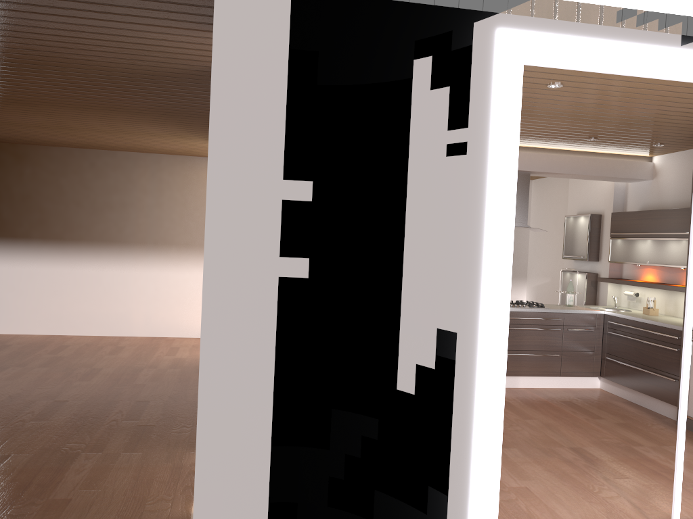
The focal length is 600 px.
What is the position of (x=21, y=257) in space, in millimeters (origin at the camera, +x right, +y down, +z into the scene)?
(-4611, -34, 8528)

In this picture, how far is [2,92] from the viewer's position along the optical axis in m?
5.20

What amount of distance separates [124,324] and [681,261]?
7.23 m

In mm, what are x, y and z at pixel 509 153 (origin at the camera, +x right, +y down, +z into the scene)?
(810, -531, 2988)

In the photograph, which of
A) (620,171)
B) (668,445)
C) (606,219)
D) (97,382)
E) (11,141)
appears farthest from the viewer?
(11,141)

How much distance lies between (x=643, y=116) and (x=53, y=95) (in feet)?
16.5

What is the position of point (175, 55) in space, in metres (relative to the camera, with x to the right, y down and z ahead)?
(-1.10, -1.32, 3.87)

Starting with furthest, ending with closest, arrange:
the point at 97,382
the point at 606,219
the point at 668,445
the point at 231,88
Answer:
1. the point at 606,219
2. the point at 97,382
3. the point at 668,445
4. the point at 231,88

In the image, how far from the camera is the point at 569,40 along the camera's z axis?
2.99 meters

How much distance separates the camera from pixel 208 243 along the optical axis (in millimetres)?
2727

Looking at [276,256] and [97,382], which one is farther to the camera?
[97,382]

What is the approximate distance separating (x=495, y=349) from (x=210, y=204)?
1560 millimetres

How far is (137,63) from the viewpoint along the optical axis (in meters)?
4.12

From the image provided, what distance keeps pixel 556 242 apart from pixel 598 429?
418cm

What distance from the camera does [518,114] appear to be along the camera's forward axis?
9.81ft

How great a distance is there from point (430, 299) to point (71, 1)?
2348 millimetres

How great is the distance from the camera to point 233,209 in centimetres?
274

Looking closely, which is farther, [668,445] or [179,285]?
[179,285]

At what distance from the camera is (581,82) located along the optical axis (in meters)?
4.05

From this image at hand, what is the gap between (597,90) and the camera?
422cm

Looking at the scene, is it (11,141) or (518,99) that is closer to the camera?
(518,99)

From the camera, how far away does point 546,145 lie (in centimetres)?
654

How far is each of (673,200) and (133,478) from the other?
602cm
